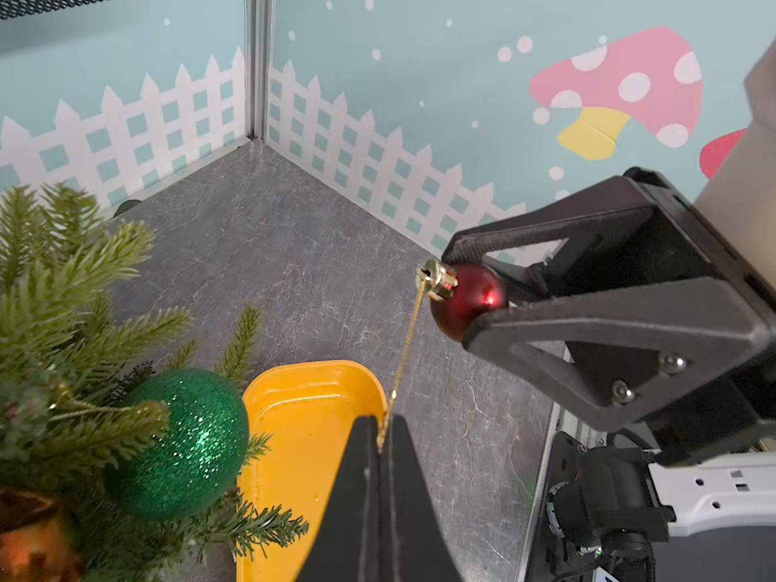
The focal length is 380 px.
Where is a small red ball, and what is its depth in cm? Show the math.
Pixel: (478, 296)
Opposite edges: (435, 320), (497, 273)
Size in the image = √((497 - 435)² + (320 - 273)²) = 78 px
Actual size ≈ 2.5 cm
Depth = focal length · actual size / size in the image = 380 · 2.5 / 78 = 12.2 cm
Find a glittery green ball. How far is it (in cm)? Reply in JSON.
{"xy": [170, 481], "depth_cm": 13.9}
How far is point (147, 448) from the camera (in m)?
0.13
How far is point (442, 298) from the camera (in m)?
0.12
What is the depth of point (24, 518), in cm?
10.6
